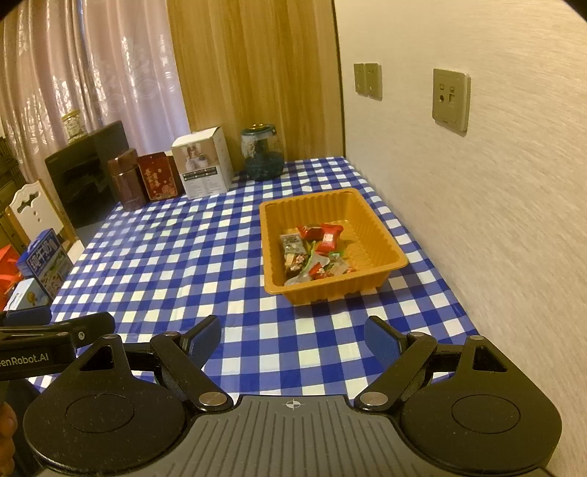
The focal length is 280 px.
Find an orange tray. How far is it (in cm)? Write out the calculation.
Position in the image: (371, 250)
Opposite edges: (262, 256), (391, 235)
Size in the image = sqrt((391 - 262)^2 + (256 - 235)^2) = 131 px
Real size ≈ 21.6 cm
Depth = focal length * real size / size in the image = 280 * 21.6 / 131 = 46.2 cm
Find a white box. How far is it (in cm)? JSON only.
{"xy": [200, 155], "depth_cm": 72.7}
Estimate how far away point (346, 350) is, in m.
0.357
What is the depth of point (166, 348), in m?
0.078
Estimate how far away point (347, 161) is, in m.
0.923
